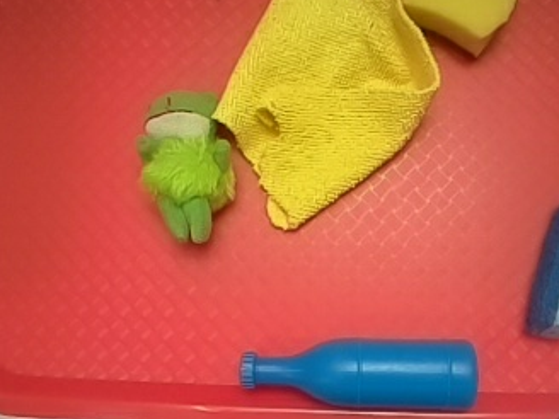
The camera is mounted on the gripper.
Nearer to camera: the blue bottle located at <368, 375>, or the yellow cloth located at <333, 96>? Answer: the blue bottle
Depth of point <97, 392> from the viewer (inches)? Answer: 11.2 inches
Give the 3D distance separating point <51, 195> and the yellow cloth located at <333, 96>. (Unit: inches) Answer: 6.4 inches
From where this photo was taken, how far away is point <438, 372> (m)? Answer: 0.250 meters
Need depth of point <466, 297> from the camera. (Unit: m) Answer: 0.282 meters
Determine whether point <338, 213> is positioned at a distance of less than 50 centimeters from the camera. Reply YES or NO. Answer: YES
